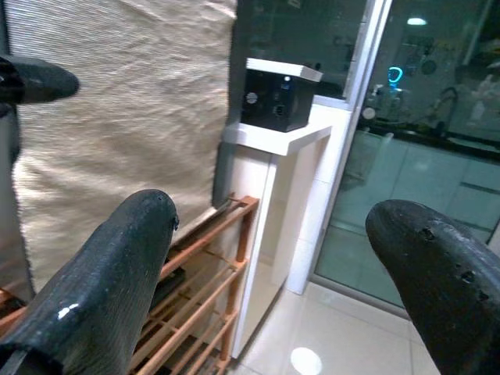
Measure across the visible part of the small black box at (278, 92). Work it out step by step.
True span ≈ 15.6 cm
Opposite edges: (271, 129), (285, 63)
Span in pixels = √((285 − 271)² + (129 − 63)²) = 67 px
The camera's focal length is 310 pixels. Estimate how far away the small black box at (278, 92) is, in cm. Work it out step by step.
Distance = focal length × true span / span in pixels = 310 × 15.6 / 67 = 72.2 cm
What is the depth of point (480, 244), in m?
0.07
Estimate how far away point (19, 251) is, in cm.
29.3
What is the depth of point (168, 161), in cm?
40.9
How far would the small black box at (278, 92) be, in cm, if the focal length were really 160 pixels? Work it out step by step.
Distance = focal length × true span / span in pixels = 160 × 15.6 / 67 = 37.3 cm
